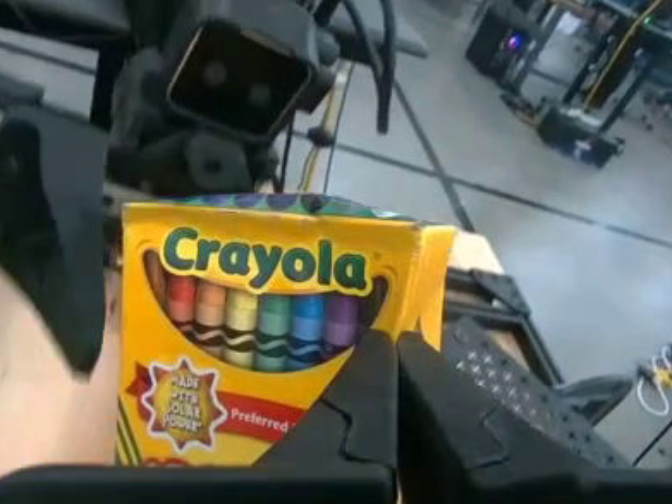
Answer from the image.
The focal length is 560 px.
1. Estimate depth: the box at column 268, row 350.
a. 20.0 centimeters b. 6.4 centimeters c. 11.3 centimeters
c. 11.3 centimeters
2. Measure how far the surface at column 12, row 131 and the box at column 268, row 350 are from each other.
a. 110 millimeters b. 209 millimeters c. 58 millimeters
a. 110 millimeters
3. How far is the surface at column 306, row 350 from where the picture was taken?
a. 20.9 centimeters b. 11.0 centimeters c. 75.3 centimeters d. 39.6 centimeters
b. 11.0 centimeters
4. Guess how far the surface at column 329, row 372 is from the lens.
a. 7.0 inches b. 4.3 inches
b. 4.3 inches
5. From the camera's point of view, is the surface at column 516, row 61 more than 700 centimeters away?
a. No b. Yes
a. No
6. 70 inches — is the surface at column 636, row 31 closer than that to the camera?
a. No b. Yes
a. No
